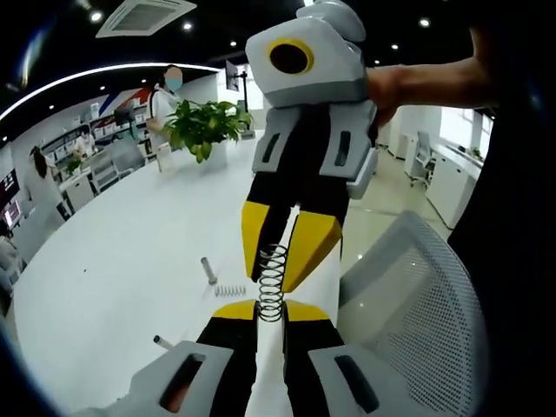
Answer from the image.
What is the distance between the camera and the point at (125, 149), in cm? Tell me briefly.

The depth of the point at (125, 149) is 163.4 cm.

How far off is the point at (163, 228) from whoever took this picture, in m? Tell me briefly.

The point at (163, 228) has a depth from the camera of 0.434 m.

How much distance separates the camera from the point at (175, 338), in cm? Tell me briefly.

The estimated depth of the point at (175, 338) from the camera is 20.4 cm.

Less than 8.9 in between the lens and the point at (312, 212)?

yes

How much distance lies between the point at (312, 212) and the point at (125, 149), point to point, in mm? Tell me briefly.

The point at (312, 212) and the point at (125, 149) sit about 2553 mm from each other.

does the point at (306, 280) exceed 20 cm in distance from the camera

yes

